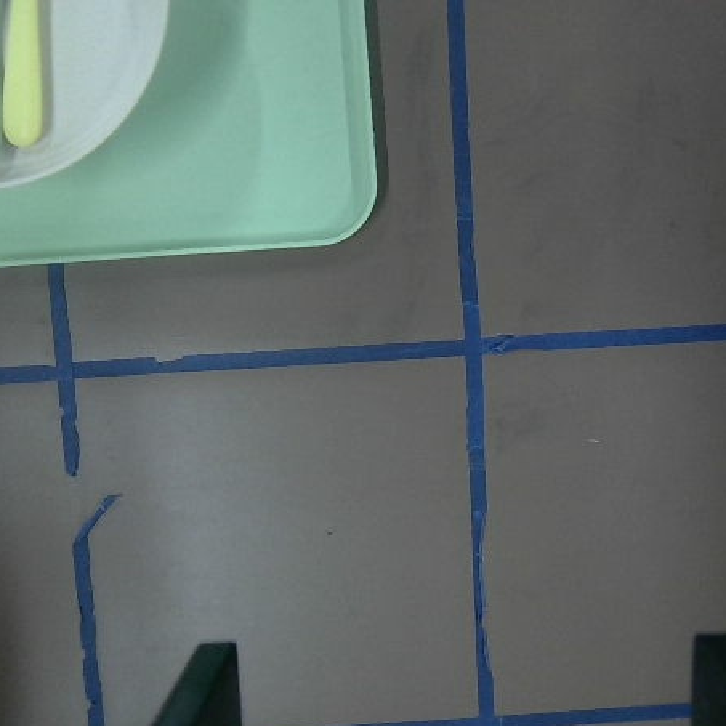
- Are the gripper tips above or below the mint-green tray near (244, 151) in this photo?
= Below.
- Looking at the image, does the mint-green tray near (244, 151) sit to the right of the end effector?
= No.
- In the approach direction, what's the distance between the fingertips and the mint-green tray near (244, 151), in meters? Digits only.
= 0.290
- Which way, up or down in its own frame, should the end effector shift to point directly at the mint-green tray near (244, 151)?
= up
